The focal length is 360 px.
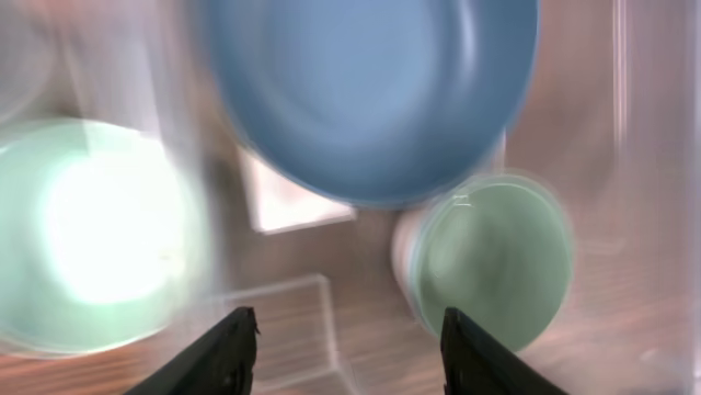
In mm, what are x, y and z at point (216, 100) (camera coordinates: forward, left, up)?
(237, 90, 65)

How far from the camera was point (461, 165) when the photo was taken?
0.235 m

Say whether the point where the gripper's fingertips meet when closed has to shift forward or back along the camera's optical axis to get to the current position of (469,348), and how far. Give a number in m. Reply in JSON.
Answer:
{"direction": "back", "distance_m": 0.022}

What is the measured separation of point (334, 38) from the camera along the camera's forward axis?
251 mm

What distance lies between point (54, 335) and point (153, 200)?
3.57 inches

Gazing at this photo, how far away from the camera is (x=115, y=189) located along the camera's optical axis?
221 millimetres

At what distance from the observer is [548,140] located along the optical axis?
1.064 ft

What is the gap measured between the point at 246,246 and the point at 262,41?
140 millimetres

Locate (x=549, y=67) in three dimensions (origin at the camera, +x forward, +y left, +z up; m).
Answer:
(0.319, -0.179, 0.118)

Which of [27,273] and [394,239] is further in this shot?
[394,239]

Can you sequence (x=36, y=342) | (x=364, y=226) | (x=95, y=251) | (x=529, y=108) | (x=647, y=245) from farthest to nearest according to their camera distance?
(x=647, y=245), (x=529, y=108), (x=364, y=226), (x=95, y=251), (x=36, y=342)

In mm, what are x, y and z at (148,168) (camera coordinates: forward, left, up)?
(227, 131, 19)

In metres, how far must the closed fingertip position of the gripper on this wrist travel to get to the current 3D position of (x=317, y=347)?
0.194

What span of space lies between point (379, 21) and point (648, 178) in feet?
1.083

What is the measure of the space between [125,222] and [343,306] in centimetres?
16.1

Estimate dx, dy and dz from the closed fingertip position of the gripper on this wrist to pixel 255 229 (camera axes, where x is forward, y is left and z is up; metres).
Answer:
(0.155, 0.067, 0.012)

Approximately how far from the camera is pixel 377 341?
0.286m

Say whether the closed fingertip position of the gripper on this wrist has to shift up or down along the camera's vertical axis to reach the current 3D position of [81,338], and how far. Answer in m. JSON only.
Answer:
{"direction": "down", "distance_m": 0.047}

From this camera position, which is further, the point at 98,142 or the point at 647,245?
the point at 647,245

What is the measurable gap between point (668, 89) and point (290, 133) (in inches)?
15.83

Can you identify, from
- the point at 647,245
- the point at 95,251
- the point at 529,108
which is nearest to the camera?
the point at 95,251

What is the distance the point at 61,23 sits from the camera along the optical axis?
0.209 metres

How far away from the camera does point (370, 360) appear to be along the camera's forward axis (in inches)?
11.23

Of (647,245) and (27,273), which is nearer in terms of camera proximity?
(27,273)

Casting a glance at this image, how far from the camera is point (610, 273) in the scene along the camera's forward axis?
0.362m

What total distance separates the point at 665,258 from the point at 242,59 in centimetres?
46.9

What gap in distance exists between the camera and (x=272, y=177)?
250 mm
